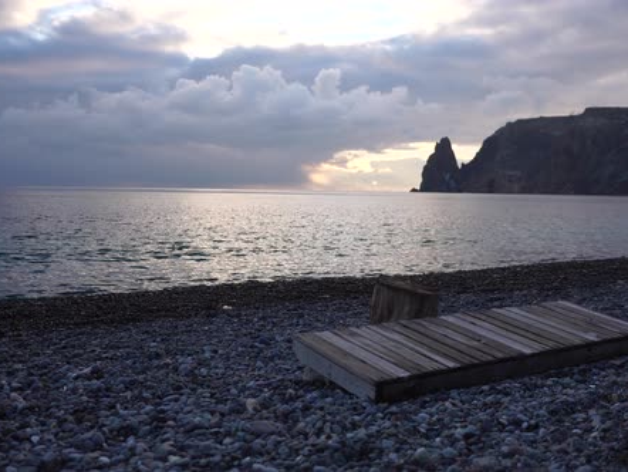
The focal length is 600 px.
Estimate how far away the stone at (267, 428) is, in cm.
652.3
